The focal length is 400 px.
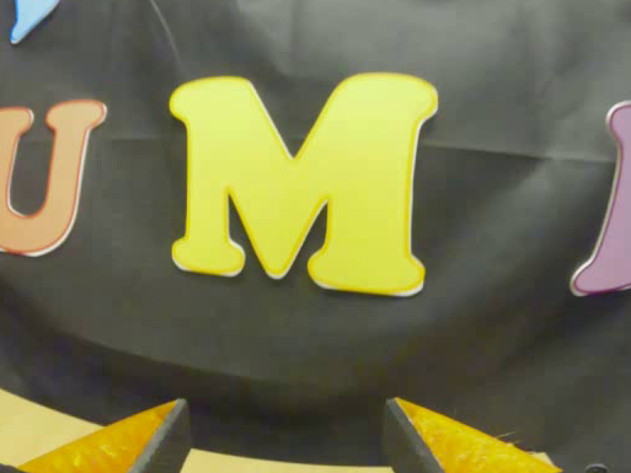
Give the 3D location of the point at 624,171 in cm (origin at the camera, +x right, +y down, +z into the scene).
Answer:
(39.9, -9.4, 38.6)

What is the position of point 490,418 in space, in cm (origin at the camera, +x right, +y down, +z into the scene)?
(28.4, 32.6, 52.5)

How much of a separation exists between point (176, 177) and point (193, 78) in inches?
6.28

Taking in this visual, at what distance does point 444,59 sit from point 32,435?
2.909ft

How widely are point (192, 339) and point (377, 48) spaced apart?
1.709ft

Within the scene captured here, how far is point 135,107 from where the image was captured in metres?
0.504

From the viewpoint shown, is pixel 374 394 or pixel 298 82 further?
pixel 374 394

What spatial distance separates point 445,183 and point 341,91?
17.8 cm

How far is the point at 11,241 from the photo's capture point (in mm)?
541

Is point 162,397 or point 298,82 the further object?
point 162,397

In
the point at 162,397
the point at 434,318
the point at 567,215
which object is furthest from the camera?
the point at 162,397

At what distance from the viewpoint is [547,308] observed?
0.461m

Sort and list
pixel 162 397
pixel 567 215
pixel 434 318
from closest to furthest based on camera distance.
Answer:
pixel 567 215 < pixel 434 318 < pixel 162 397

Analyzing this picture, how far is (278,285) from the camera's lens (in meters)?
0.513

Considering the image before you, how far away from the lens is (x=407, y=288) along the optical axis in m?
0.483

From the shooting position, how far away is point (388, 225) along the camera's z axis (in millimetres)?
472

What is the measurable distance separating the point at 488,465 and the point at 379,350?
1.449 ft

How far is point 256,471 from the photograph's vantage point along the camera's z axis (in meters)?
0.505

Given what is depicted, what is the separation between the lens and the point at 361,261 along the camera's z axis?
48.7 cm

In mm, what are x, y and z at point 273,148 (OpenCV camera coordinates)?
(-51, -125, 479)

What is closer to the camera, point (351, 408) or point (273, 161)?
point (273, 161)

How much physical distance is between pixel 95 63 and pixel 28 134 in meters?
0.182

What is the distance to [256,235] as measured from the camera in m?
0.502
